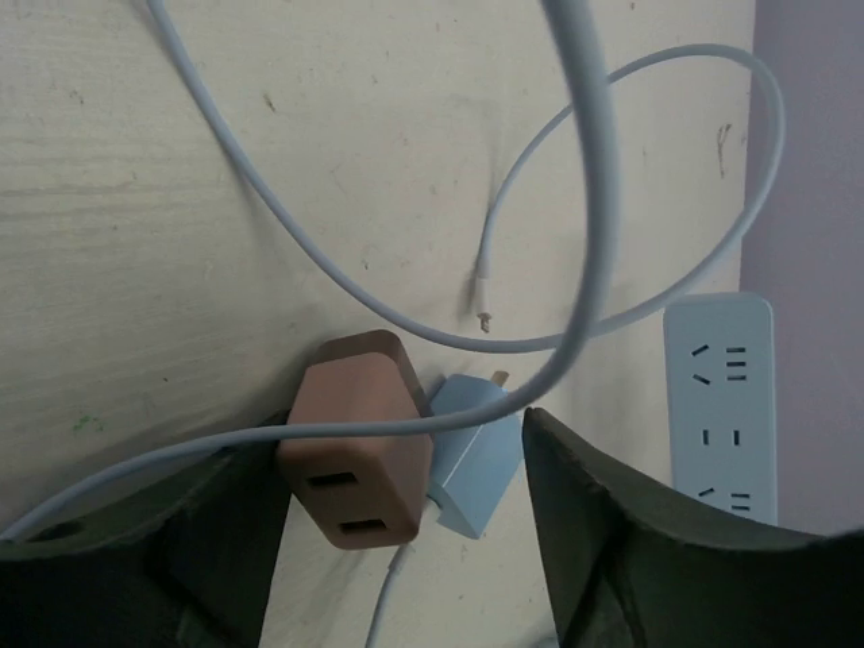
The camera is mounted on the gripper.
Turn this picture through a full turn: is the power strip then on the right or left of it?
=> right
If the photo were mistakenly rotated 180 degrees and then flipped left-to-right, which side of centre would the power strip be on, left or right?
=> right
